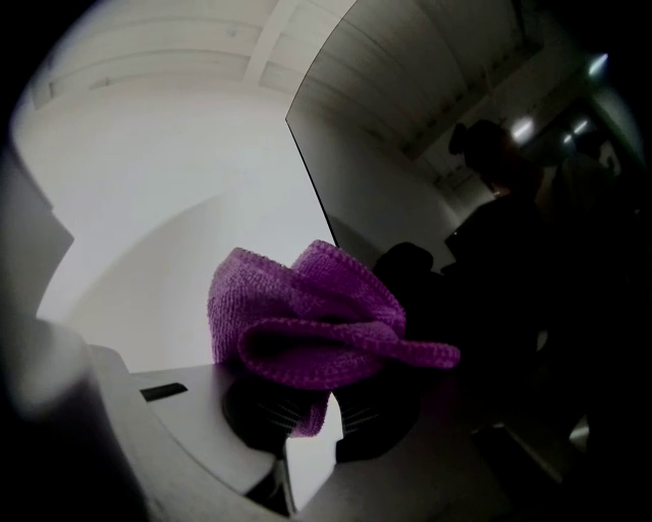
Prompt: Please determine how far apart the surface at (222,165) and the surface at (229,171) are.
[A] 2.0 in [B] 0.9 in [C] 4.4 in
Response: [B]

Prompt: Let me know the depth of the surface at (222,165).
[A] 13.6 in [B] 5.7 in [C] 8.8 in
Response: [C]

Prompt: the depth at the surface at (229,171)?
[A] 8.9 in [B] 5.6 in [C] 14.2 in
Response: [A]

